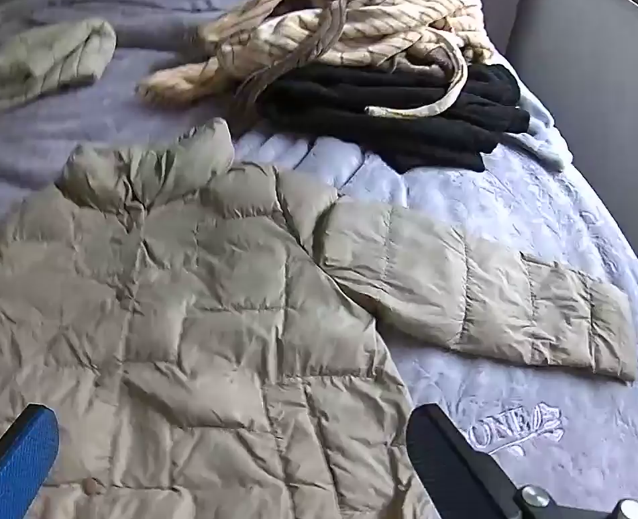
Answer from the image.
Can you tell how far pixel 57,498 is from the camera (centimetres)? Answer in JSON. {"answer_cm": 24.4}
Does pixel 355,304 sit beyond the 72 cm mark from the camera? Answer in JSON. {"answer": false}
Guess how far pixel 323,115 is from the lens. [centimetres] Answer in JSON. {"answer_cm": 56.5}
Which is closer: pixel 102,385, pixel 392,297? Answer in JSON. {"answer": "pixel 102,385"}
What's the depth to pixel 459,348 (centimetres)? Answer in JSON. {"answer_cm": 37.8}
